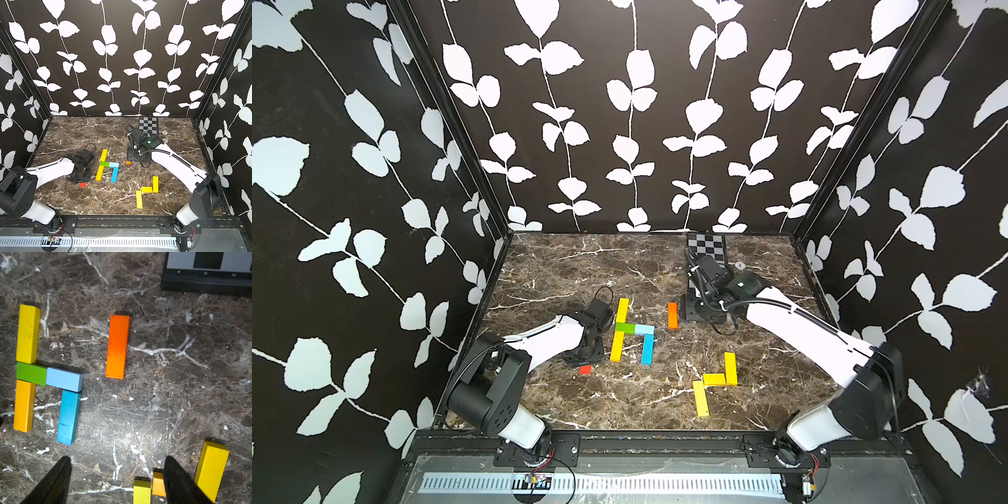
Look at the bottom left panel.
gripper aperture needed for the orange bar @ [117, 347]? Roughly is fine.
3 centimeters
